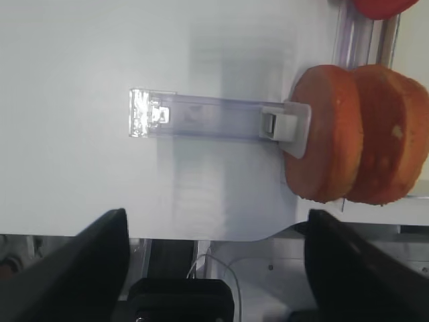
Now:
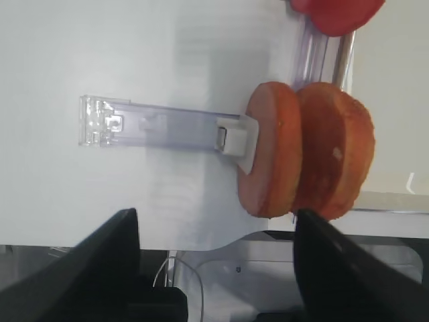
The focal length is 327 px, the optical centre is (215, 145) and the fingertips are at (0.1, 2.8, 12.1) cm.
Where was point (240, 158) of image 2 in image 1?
[289, 144]
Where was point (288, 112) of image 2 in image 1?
[346, 90]
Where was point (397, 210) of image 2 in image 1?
out of view
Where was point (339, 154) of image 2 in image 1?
[399, 132]
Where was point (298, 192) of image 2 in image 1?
[359, 171]
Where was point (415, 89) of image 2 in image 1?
out of view
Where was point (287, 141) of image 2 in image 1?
[346, 119]
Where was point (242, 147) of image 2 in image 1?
[292, 132]
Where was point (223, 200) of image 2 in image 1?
[267, 190]
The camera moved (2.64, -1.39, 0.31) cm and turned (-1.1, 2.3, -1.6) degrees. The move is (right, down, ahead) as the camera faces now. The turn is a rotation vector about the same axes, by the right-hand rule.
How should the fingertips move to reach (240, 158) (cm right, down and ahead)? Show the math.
Same point in image 1: (289, 144)
Lens distortion: small
Corrected for the turn = (289, 144) rotated by (1.1, -2.3, 1.6) degrees = (275, 140)
Shift in x = 275 - 240 = 35 px
Pixels from centre = 275 - 215 = 60 px
Depth = (focal length * move right - pixels from centre * move ahead) / shift = (327 * 2.64 - 60 * 0.31) / 35 = (863.28 - 18.6) / 35 = 844.68 / 35 = 24.1 cm
Right of the camera = (x - centre x) * depth / focal length = (240 - 215) * 24.1 / 327 = 1.8 cm
Down from the camera = (y - centre y) * depth / focal length = (158 - 145) * 24.1 / 327 = 1.0 cm
From the fingertips = (right, down, depth) - fingertips = (1.8, 1.0, 24.1) - (0.1, 2.8, 12.1) = (1.7, -1.8, 12.0) cm
Would closing now pinch that exact spot? no
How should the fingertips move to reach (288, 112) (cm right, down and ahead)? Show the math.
Same point in image 1: (346, 90)
Lens distortion: small
Corrected for the turn = (346, 90) rotated by (1.1, -2.3, 1.6) degrees = (333, 88)
Shift in x = 333 - 288 = 45 px
Pixels from centre = 333 - 215 = 118 px
Depth = (focal length * move right - pixels from centre * move ahead) / shift = (327 * 2.64 - 118 * 0.31) / 45 = (863.28 - 36.58) / 45 = 826.7 / 45 = 18.4 cm
Right of the camera = (x - centre x) * depth / focal length = (288 - 215) * 18.4 / 327 = 4.1 cm
Down from the camera = (y - centre y) * depth / focal length = (112 - 145) * 18.4 / 327 = -1.9 cm
From the fingertips = (right, down, depth) - fingertips = (4.1, -1.9, 18.4) - (0.1, 2.8, 12.1) = (4.0, -4.7, 6.3) cm
Would closing now pinch that exact spot? no
